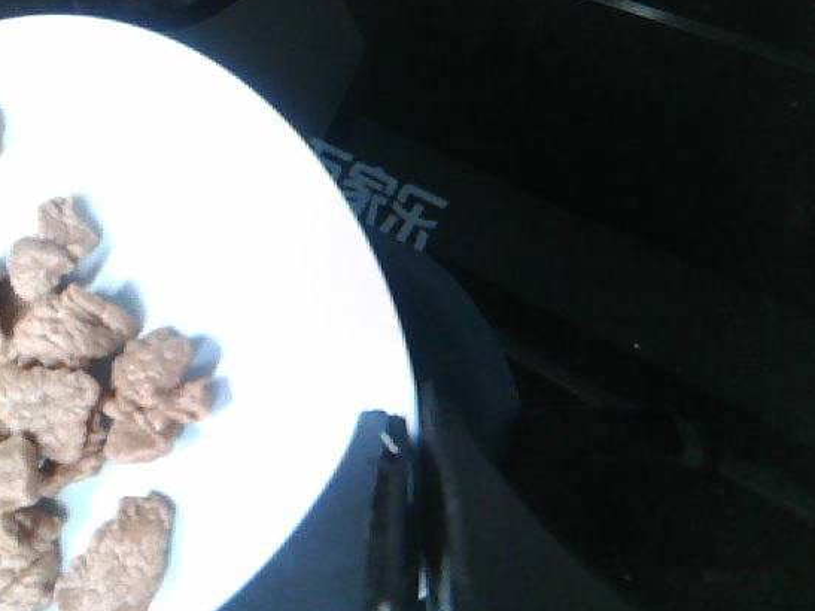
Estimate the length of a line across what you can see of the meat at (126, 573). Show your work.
Physical size: about 1.6 cm
Endpoints: (85, 553), (157, 589)
Size in the image = sqrt((157 - 85)^2 + (589 - 553)^2) = 80 px
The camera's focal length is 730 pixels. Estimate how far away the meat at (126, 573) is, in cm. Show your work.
Depth = focal length * physical size / size in the image = 730 * 1.6 / 80 = 14.6 cm
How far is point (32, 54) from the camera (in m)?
0.138
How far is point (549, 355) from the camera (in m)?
0.173
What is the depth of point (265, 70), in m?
0.215
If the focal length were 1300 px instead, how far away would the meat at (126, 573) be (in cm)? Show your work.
Depth = focal length * physical size / size in the image = 1300 * 1.6 / 80 = 26.0 cm
